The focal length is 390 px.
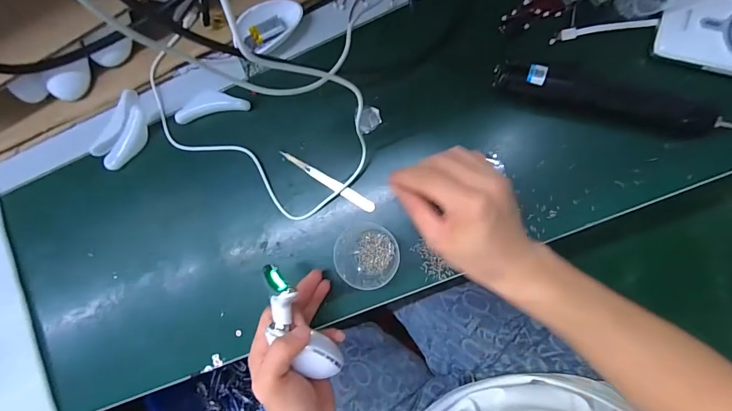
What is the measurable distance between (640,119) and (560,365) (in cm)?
29.8

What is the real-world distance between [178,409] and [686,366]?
99.8cm

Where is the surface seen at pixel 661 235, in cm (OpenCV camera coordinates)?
(82.6, 8.5, 108.4)

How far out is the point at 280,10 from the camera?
1.441 ft

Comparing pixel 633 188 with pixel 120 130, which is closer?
pixel 633 188

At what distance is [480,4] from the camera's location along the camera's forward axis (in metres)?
0.413

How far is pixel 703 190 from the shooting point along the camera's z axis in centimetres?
105.2

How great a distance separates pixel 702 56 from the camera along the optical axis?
36.8cm

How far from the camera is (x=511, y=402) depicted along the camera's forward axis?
429 millimetres

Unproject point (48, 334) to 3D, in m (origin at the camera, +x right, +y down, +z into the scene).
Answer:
(-0.390, 0.159, 0.476)

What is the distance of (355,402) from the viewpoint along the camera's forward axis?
1.791 ft

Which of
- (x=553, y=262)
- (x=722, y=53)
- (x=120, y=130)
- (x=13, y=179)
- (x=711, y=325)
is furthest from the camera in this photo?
(x=711, y=325)

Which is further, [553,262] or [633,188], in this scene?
[633,188]

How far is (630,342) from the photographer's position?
1.051ft

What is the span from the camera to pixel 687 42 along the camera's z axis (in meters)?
0.369

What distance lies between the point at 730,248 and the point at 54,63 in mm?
1429

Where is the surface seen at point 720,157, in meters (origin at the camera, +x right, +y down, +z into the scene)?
(0.344, -0.046, 0.375)

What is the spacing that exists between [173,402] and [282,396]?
76.4cm

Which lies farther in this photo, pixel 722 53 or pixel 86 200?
pixel 86 200

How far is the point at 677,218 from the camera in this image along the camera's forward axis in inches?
42.37

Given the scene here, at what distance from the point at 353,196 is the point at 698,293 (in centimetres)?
112.7

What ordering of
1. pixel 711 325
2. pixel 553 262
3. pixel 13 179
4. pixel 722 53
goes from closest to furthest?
1. pixel 553 262
2. pixel 722 53
3. pixel 13 179
4. pixel 711 325

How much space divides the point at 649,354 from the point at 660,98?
235 mm
